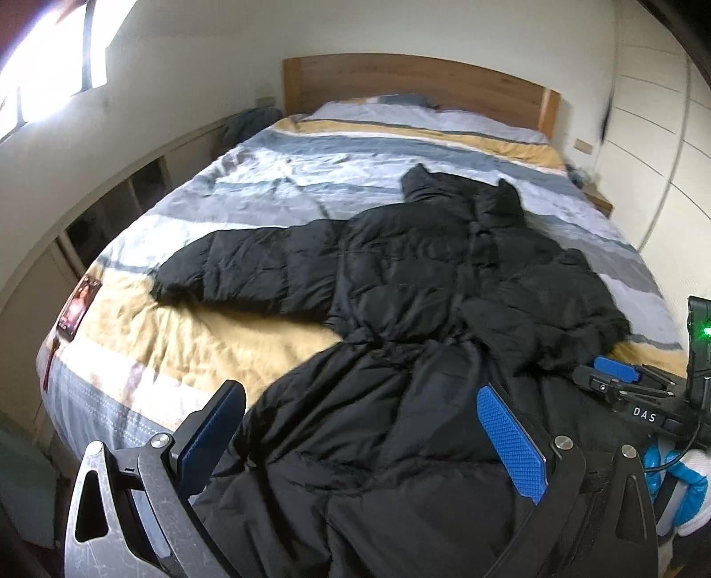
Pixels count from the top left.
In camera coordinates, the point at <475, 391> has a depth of 23.6 centimeters.
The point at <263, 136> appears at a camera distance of 108.8 centimeters.
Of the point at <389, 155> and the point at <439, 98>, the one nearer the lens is the point at <389, 155>.
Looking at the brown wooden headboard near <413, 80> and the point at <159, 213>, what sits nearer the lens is the point at <159, 213>.
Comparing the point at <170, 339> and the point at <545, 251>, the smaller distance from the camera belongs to the point at <170, 339>.
